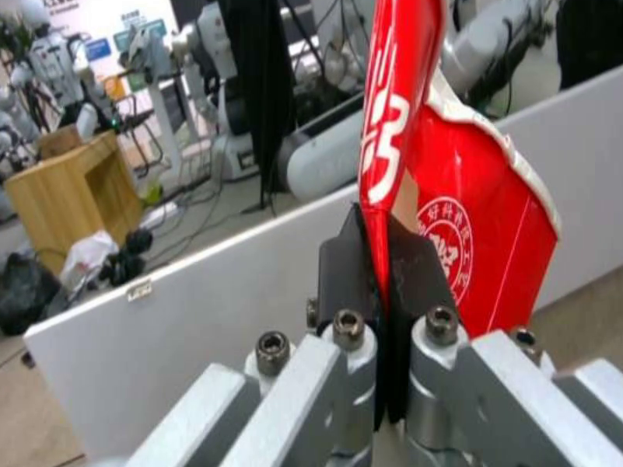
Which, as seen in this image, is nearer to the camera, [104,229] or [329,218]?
[329,218]

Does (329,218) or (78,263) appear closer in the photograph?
(329,218)

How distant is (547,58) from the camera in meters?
1.571

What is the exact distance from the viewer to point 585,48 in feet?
4.477

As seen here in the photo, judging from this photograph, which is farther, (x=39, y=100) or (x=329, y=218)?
(x=39, y=100)

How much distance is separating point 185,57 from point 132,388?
2.252 m

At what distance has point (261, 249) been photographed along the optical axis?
753mm

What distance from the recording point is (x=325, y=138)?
3.902ft

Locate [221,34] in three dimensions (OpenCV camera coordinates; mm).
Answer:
(-589, -987, 2532)

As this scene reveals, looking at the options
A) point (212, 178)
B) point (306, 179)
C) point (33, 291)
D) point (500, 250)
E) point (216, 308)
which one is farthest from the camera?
point (212, 178)

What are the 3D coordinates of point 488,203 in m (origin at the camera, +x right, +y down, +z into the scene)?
(0.073, -0.009, 0.151)

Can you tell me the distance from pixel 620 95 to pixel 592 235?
0.256 m

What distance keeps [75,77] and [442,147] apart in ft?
11.011

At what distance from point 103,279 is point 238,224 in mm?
702

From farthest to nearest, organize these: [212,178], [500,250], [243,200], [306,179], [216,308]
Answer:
[212,178]
[243,200]
[306,179]
[216,308]
[500,250]

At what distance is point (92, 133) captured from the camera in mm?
2807

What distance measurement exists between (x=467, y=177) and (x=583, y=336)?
938 millimetres

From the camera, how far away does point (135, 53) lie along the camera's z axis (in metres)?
2.598

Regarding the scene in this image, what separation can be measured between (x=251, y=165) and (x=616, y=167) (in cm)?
210.2

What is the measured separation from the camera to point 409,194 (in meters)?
0.144

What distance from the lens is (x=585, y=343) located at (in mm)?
841

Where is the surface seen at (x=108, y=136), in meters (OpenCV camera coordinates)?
(-1.303, -0.472, 2.519)

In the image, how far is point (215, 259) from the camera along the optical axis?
736 mm
